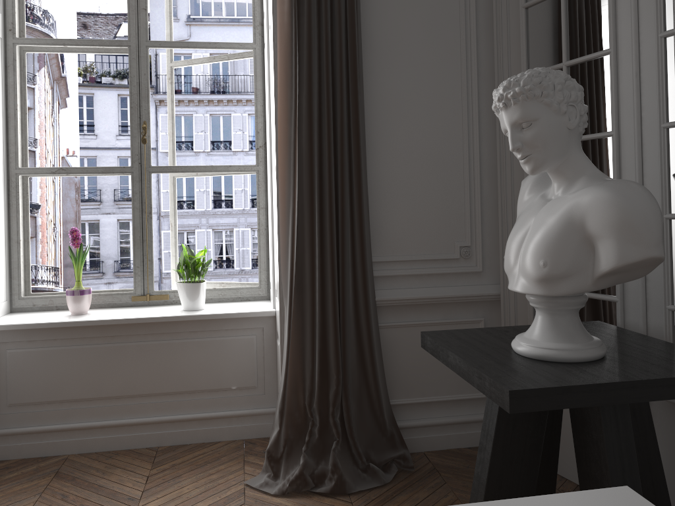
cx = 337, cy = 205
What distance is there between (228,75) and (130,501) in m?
4.67

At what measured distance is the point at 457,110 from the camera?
301cm

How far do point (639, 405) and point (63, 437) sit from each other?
268 cm

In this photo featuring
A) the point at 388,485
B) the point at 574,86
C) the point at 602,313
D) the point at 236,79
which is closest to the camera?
the point at 574,86

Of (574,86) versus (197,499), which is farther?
(197,499)

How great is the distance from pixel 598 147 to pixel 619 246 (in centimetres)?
93

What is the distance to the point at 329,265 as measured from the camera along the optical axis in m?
2.71

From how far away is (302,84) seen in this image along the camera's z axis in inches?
109

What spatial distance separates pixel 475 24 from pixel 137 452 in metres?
2.82

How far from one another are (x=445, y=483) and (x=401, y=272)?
97cm

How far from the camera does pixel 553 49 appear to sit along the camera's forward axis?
2.62 m

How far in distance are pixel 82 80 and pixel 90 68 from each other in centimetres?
14

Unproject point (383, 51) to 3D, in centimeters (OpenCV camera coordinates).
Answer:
(23, -78, 294)

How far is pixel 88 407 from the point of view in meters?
3.03

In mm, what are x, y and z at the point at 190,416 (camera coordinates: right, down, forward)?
(-782, 1117, 3092)

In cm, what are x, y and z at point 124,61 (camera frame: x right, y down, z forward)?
(-223, -151, 611)

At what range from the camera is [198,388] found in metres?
3.12

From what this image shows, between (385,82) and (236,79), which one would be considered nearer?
(385,82)

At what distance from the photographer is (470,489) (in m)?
2.53

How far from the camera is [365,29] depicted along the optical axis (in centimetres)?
293

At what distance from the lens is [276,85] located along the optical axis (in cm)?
285

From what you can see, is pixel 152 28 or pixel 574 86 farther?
pixel 152 28

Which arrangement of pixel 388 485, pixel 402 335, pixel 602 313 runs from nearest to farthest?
pixel 602 313
pixel 388 485
pixel 402 335
